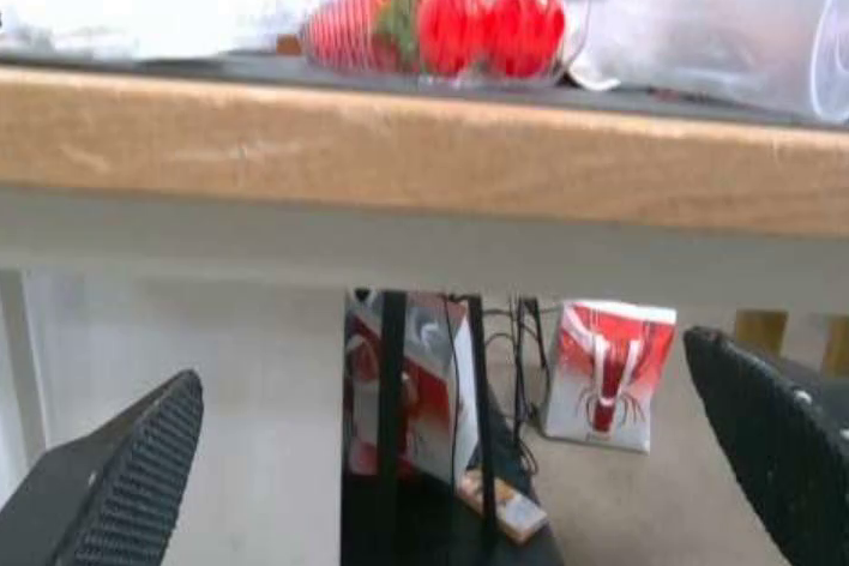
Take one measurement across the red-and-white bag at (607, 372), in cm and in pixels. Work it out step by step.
Actual span ≈ 26.9 cm
Edges: (550, 364), (657, 380)
Span in the image = √((657 − 550)² + (380 − 364)²) = 108 px
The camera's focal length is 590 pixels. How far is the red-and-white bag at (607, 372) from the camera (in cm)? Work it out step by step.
Distance from the camera = focal length × actual span / span in the image = 590 × 26.9 / 108 = 147.0 cm
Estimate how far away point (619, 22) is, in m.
0.264
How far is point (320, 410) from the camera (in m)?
0.886
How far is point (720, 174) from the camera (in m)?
0.156
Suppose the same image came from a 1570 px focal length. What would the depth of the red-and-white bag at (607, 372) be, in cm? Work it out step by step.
Distance from the camera = focal length × actual span / span in the image = 1570 × 26.9 / 108 = 391.0 cm
